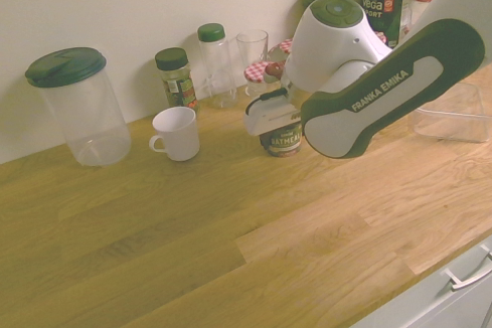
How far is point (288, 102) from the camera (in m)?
0.64
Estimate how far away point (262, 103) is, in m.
0.62
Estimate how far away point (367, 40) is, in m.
0.51
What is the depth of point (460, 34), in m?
0.35
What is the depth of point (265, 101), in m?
0.62
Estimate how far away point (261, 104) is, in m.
0.62
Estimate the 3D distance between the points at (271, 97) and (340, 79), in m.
0.15
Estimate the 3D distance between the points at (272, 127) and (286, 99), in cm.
6.5
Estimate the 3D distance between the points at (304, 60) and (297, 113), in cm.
14.8
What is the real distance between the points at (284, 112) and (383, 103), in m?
0.26
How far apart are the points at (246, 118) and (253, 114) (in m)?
0.03
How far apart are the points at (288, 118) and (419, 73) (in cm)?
32.4
